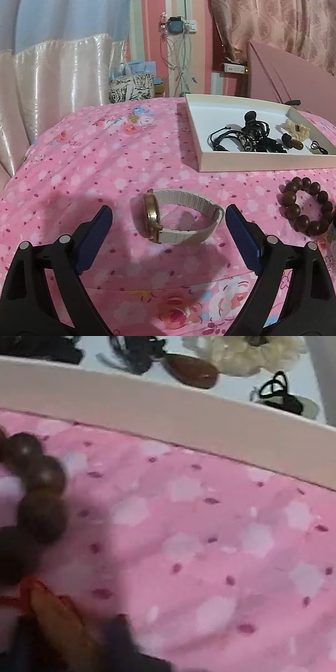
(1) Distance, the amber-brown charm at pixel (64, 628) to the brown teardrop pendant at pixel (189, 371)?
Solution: 17.4 cm
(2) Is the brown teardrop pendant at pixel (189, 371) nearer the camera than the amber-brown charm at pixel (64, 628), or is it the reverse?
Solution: The amber-brown charm
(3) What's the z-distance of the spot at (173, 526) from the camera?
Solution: 15.7 cm
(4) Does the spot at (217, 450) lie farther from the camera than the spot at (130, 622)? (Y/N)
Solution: Y
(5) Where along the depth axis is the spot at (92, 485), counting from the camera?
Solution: 16.6 cm
